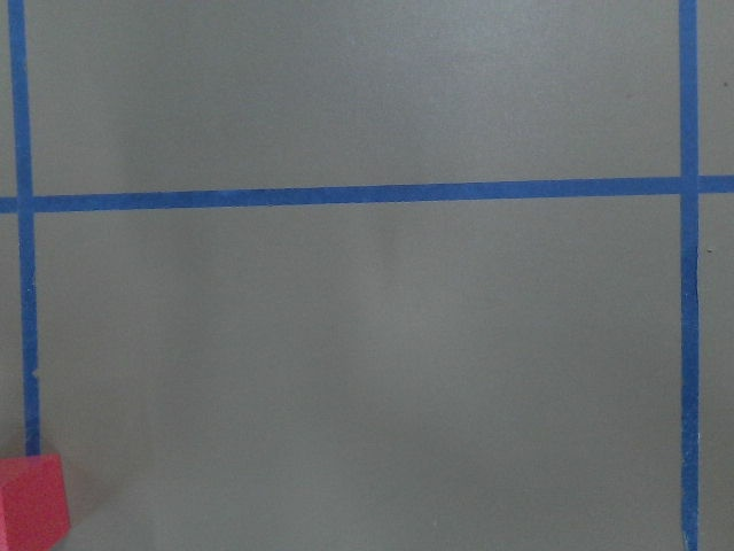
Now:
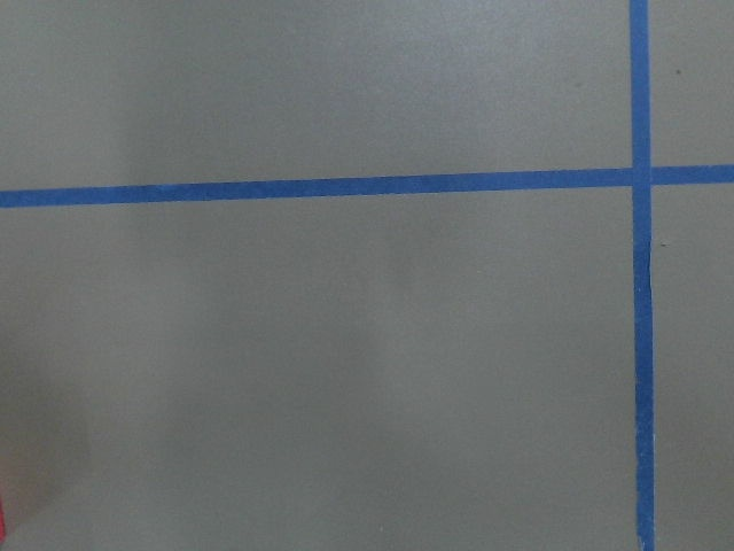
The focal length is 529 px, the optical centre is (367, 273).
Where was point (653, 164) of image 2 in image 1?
[700, 173]
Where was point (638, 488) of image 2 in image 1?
[683, 485]
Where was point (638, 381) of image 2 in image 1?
[684, 382]
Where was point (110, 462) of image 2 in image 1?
[172, 458]
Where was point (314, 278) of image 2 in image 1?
[372, 281]
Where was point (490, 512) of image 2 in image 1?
[540, 507]
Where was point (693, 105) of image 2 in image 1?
out of view
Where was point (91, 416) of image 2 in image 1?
[153, 413]
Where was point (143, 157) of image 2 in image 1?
[206, 164]
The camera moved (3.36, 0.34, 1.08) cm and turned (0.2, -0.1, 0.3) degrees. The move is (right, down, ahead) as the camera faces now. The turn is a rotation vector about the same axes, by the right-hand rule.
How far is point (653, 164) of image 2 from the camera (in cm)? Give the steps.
In image 1: (700, 173)
Lens distortion: small
Corrected for the turn = (700, 173) rotated by (-0.2, 0.1, -0.3) degrees = (701, 173)
Shift in x = 701 − 653 = 48 px
Pixels from centre = 701 − 367 = 334 px
Depth = (focal length × move right − pixels from centre × move ahead) ÷ shift = (529 × 3.36 − 334 × 1.08) ÷ 48 = (1777.44 − 360.72) ÷ 48 = 1416.72 ÷ 48 = 29.5 cm
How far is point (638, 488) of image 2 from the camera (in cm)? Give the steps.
In image 1: (683, 485)
Lens distortion: small
Corrected for the turn = (683, 485) rotated by (-0.2, 0.1, -0.3) degrees = (686, 486)
Shift in x = 686 − 638 = 48 px
Pixels from centre = 686 − 367 = 319 px
Depth = (focal length × move right − pixels from centre × move ahead) ÷ shift = (529 × 3.36 − 319 × 1.08) ÷ 48 = (1777.44 − 344.52) ÷ 48 = 1432.92 ÷ 48 = 29.9 cm
